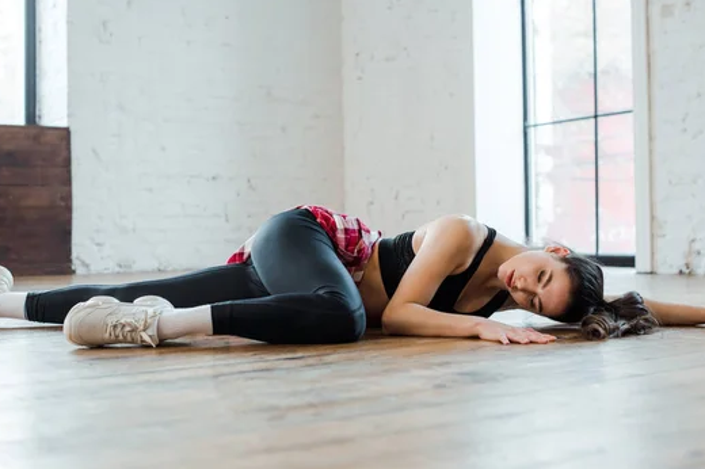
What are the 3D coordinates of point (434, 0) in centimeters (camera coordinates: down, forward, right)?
(-164, 664, 58)

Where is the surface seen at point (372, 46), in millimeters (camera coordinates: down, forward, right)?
(-1393, 7025, 146)

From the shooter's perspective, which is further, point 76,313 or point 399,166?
point 399,166

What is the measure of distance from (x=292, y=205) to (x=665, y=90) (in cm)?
289

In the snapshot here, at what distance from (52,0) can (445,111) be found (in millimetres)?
2782

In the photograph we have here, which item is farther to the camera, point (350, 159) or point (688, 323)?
point (350, 159)

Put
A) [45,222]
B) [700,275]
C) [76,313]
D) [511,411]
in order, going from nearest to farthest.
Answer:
[511,411] < [76,313] < [700,275] < [45,222]

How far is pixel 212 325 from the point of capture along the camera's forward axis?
2.15 meters

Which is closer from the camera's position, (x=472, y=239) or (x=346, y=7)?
(x=472, y=239)

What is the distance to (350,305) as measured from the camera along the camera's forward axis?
2.25 metres

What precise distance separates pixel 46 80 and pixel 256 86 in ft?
4.79

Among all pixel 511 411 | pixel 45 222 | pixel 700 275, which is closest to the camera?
pixel 511 411

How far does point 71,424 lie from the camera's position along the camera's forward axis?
1.37 m

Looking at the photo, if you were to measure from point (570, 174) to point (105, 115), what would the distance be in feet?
10.6

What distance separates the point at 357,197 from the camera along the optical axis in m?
7.16

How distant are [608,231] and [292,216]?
4270 millimetres

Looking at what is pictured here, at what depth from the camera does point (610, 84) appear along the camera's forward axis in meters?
6.32

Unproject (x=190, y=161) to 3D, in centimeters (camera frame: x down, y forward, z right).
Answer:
(-51, 670, -114)

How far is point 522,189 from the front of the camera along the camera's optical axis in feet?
22.3

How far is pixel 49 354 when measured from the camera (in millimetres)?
2187

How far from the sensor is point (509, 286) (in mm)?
2273

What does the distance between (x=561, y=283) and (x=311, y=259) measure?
608mm

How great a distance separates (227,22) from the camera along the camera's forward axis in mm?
6837
